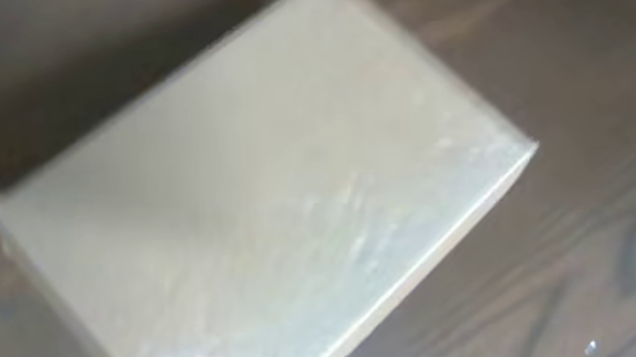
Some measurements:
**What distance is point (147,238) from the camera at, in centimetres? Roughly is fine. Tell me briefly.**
In this image, the depth of point (147,238) is roughly 25cm.

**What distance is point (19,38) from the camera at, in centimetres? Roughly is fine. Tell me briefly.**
In this image, the depth of point (19,38) is roughly 36cm.

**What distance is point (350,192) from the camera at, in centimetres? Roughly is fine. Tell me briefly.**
In this image, the depth of point (350,192) is roughly 28cm.

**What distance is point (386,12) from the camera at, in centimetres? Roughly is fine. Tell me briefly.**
In this image, the depth of point (386,12) is roughly 44cm.

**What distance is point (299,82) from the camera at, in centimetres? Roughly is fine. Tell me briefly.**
In this image, the depth of point (299,82) is roughly 29cm.

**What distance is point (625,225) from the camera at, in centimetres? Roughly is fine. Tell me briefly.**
In this image, the depth of point (625,225) is roughly 46cm.

